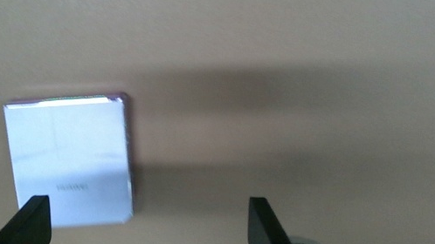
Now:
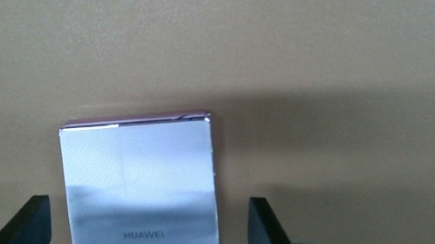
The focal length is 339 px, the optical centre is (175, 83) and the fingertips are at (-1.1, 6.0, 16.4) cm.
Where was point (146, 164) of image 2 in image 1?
[73, 134]
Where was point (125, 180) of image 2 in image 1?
[57, 146]
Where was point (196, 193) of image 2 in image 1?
[113, 155]
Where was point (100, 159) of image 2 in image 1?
[37, 130]
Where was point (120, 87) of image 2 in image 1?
[55, 72]
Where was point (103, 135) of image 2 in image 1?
[40, 112]
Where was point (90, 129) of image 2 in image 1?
[29, 107]
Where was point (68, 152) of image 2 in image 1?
[12, 124]
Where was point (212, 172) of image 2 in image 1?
[125, 140]
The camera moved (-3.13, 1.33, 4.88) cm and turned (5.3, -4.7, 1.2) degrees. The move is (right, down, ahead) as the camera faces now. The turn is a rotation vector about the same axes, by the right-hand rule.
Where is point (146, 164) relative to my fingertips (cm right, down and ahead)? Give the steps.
In image 1: (73, 134)
Lens distortion: small
With the camera's turn undone = (73, 134) rotated by (-5.3, 4.7, -1.2) degrees = (102, 167)
Shift in x = 102 − 146 = -44 px
Pixels from centre = 102 − 175 = -73 px
Depth = (focal length × move right − pixels from centre × move ahead) ÷ shift = (339 × (-3.13) − (-73) × 4.88) ÷ (-44) = (-1061.07 − (-356.24)) ÷ (-44) = -704.83 ÷ (-44) = 16.0 cm
Right of the camera = (x − centre x) × depth ÷ focal length = (146 − 175) × 16.0 ÷ 339 = -1.4 cm
Down from the camera = (y − centre y) × depth ÷ focal length = (164 − 83) × 16.0 ÷ 339 = 3.8 cm
Offset = (right, down, depth) − fingertips = (-1.4, 3.8, 16.0) − (-1.1, 6.0, 16.4) = (-0.3, -2.2, -0.4) cm
Would the fingertips close on that exact spot? no
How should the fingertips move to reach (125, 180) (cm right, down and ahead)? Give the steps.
In image 1: (57, 146)
Lens distortion: small
With the camera's turn undone = (57, 146) rotated by (-5.3, 4.7, -1.2) degrees = (87, 179)
Shift in x = 87 − 125 = -38 px
Pixels from centre = 87 − 175 = -88 px
Depth = (focal length × move right − pixels from centre × move ahead) ÷ shift = (339 × (-3.13) − (-88) × 4.88) ÷ (-38) = (-1061.07 − (-429.44)) ÷ (-38) = -631.63 ÷ (-38) = 16.6 cm
Right of the camera = (x − centre x) × depth ÷ focal length = (125 − 175) × 16.6 ÷ 339 = -2.4 cm
Down from the camera = (y − centre y) × depth ÷ focal length = (180 − 83) × 16.6 ÷ 339 = 4.7 cm
Offset = (right, down, depth) − fingertips = (-2.4, 4.7, 16.6) − (-1.1, 6.0, 16.4) = (-1.3, -1.3, 0.2) cm
Would the fingertips close on that exact spot? maybe
